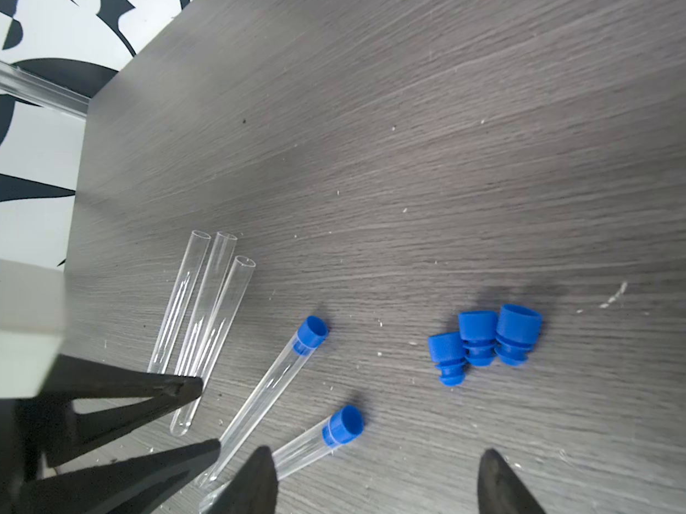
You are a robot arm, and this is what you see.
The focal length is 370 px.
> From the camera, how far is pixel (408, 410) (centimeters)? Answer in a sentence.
The camera sees pixel (408, 410) at a depth of 18.4 centimeters.
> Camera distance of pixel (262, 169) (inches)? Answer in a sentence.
Measured from the camera, pixel (262, 169) is 12.4 inches away.
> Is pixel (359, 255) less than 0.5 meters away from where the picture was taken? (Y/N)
Y
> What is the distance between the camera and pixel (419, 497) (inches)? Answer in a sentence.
Seen from the camera, pixel (419, 497) lies at a depth of 6.8 inches.
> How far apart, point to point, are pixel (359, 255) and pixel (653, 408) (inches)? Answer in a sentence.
The straight-line distance between pixel (359, 255) and pixel (653, 408) is 6.1 inches.
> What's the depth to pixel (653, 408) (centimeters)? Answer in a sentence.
In this image, the depth of pixel (653, 408) is roughly 11.3 centimeters.
